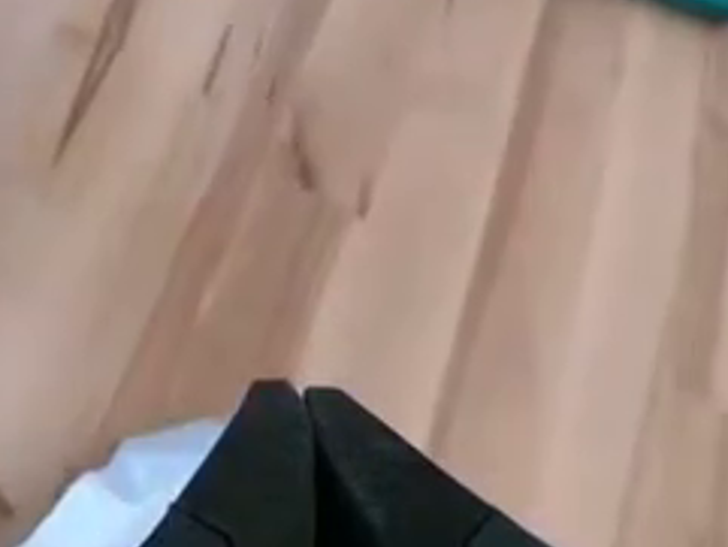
pixel (34,324) camera depth - 0.293 m
pixel (288,521) camera depth - 0.073 m
pixel (252,448) camera depth - 0.087 m
pixel (294,210) camera depth - 0.351 m
